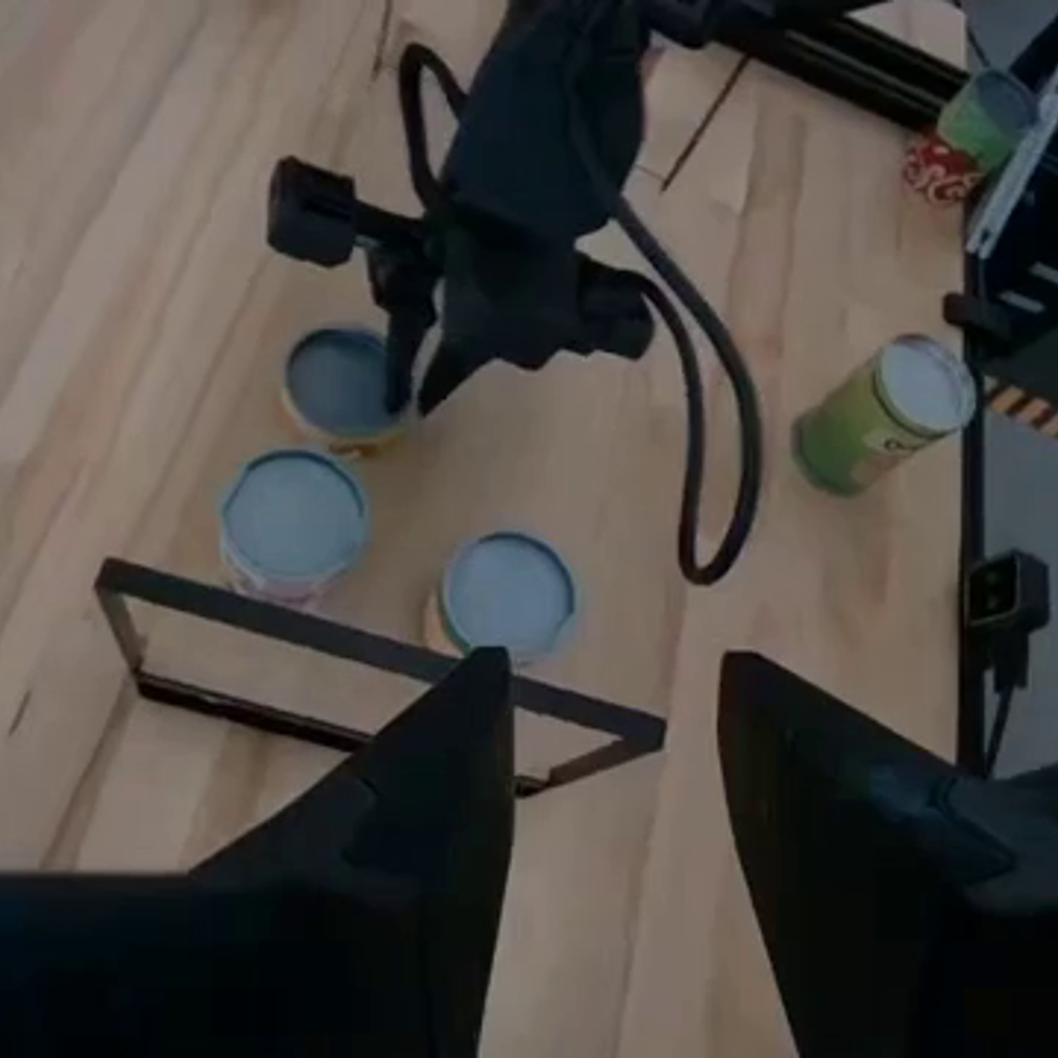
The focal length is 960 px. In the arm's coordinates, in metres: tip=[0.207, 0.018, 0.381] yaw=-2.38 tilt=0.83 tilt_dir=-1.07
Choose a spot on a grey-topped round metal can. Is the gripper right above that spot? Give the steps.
Grey-topped round metal can: at (504, 601)
Spot straight below the gripper: (344, 921)
Offset right in the image ≈ 0.052 m
Offset up in the image ≈ 0.134 m
Image right, in the arm's axes = (cos(yaw), sin(yaw)) = (cos(-2.38), sin(-2.38)) = (-0.724, -0.690)
Image up, in the arm's axes = (-sin(yaw), cos(yaw)) = (0.690, -0.724)
Move = offset right × image right + offset up × image up = 0.052 × (-0.724, -0.690) + 0.134 × (0.690, -0.724) = (0.055, -0.133) m
Goal = tip + move = (0.207, 0.018) + (0.055, -0.133) = (0.262, -0.115) m
Distance to move = √(0.055² + (-0.133)²) = 0.144 m
Lined up (within 0.02 m)? 0.144 ≥ 0.02, so no
